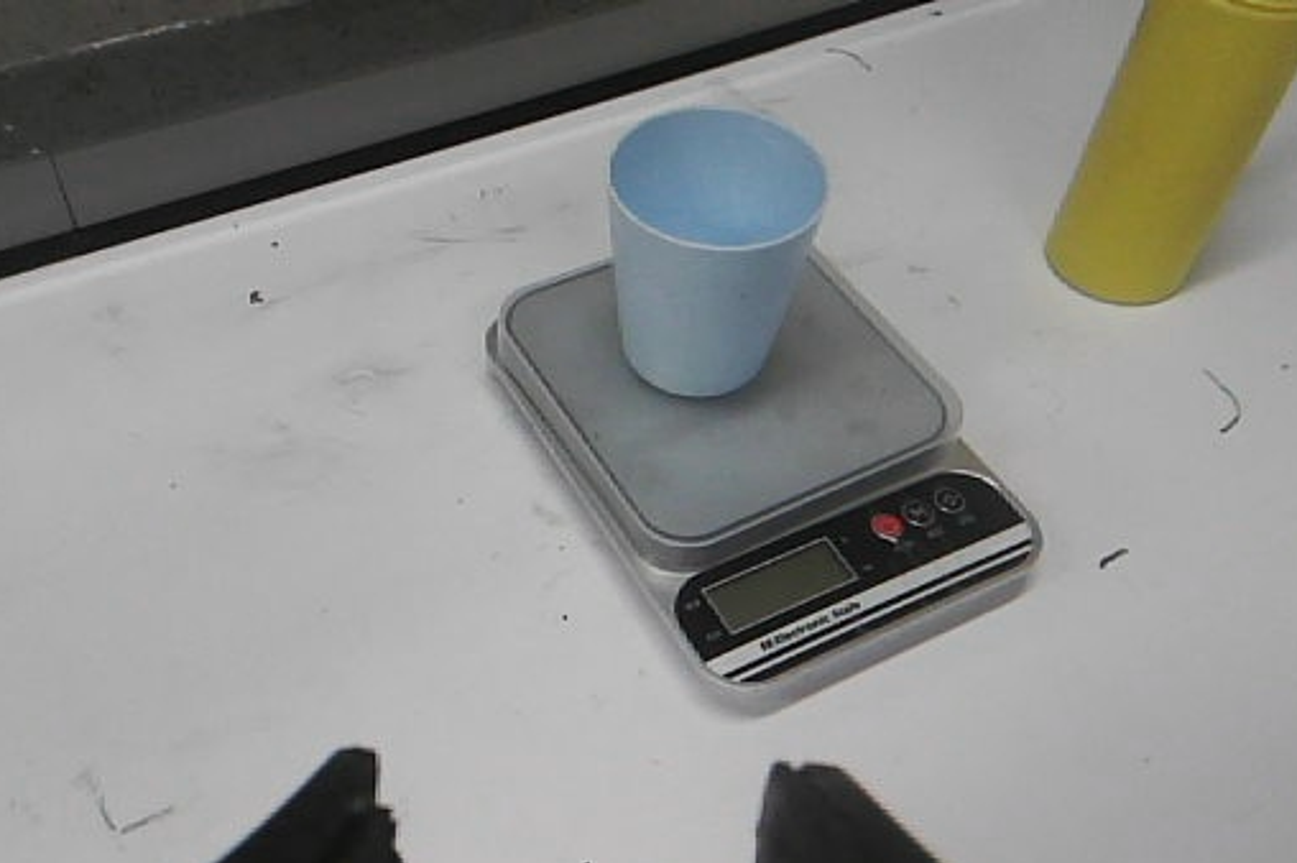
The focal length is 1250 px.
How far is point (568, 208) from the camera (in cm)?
60.0
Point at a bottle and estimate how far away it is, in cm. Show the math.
Pixel: (1206, 65)
Endpoints: (1108, 93), (1243, 165)
Span in pixels = √((1243 - 1108)² + (165 - 93)²) = 153 px
Physical span ≈ 6.2 cm
Depth = focal length × physical span / span in pixels = 1250 × 6.2 / 153 = 50.7 cm
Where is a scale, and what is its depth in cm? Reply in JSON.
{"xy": [810, 522], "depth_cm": 46.3}
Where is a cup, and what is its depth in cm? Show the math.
Pixel: (713, 190)
Endpoints: (717, 108), (717, 394)
Span in pixels = 394 - 108 = 286 px
Physical span ≈ 10.1 cm
Depth = focal length × physical span / span in pixels = 1250 × 10.1 / 286 = 44.1 cm
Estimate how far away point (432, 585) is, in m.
0.467
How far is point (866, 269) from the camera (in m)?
0.582
